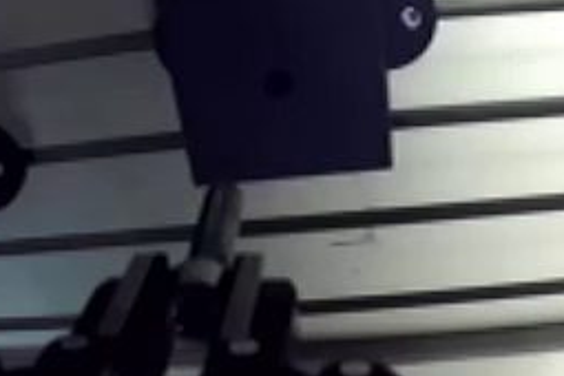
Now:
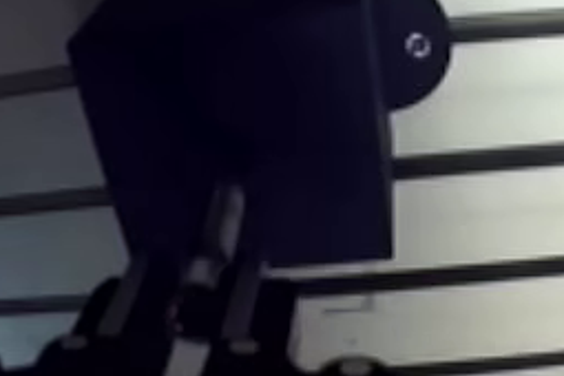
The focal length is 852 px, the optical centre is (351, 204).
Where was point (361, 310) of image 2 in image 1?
[362, 243]
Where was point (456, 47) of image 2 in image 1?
[441, 20]
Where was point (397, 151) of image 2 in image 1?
[393, 105]
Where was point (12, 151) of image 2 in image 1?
[80, 104]
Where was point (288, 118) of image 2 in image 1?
[317, 64]
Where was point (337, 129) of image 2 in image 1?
[353, 73]
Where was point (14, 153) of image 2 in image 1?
[81, 106]
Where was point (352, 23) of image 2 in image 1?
out of view
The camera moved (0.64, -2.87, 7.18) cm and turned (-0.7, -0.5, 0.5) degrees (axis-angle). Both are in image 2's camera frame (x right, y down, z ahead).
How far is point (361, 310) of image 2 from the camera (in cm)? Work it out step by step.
Match in image 1: (362, 243)
Lens distortion: small
With the camera's turn undone = (362, 243) rotated by (0.7, 0.5, -0.5) degrees = (370, 232)
Parallax in y = 232 - 310 = -78 px
Pixels from centre = 232 - 204 = 28 px
Depth = (focal length * move down - pixels from centre * move ahead) / parallax = (852 * (-2.87) - 28 * 7.18) / (-78) = (-2445.24 - 201.04) / (-78) = -2646.28 / (-78) = 33.9 cm
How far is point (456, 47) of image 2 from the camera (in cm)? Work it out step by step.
Match in image 1: (441, 20)
Lens distortion: small
With the camera's turn undone = (441, 20) rotated by (0.7, 0.5, -0.5) degrees = (447, 8)
Parallax in y = 8 - 47 = -39 px
Pixels from centre = 8 - 204 = -196 px
Depth = (focal length * move down - pixels from centre * move ahead) / parallax = (852 * (-2.87) - (-196) * 7.18) / (-39) = (-2445.24 - (-1407.28)) / (-39) = -1037.96 / (-39) = 26.6 cm
